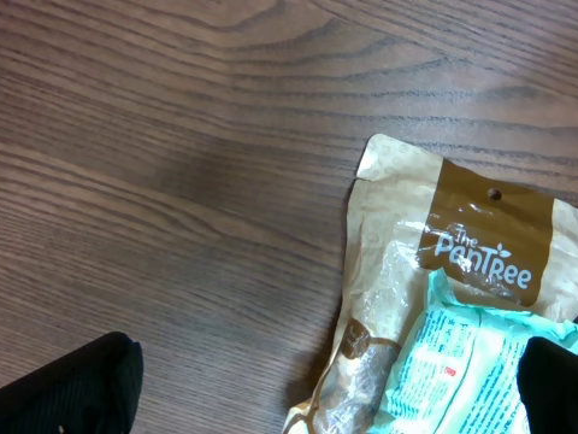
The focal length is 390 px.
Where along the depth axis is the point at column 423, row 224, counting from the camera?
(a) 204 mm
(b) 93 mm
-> a
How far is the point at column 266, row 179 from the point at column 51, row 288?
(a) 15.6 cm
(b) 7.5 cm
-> a
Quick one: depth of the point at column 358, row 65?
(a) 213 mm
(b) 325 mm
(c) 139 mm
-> a
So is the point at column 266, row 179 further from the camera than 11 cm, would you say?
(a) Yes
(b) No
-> a
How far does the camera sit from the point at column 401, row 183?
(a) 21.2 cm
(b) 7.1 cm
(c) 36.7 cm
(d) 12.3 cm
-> a
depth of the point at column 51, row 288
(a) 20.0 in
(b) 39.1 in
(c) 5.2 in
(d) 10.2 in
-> d
